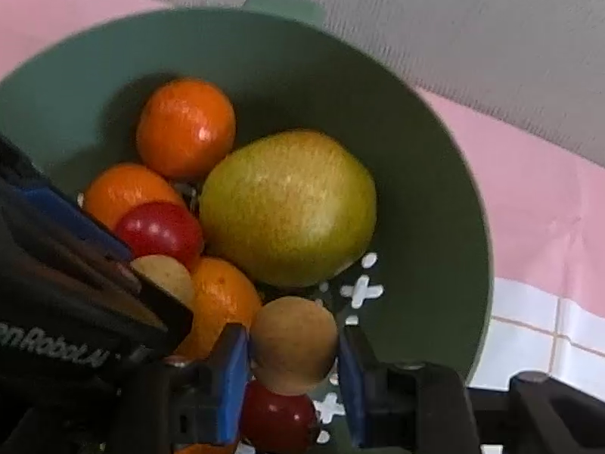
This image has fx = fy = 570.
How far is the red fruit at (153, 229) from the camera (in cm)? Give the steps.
True span ~ 3.2 cm
Edges: (116, 222), (203, 240)
Apparent span = sqrt((203 - 116)**2 + (240 - 222)**2) = 89 px
Depth = focal length * true span / apparent span = 570 * 3.2 / 89 = 20.5 cm
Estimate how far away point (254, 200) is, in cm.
20.4
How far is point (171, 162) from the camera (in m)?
0.22
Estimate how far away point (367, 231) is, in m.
0.21
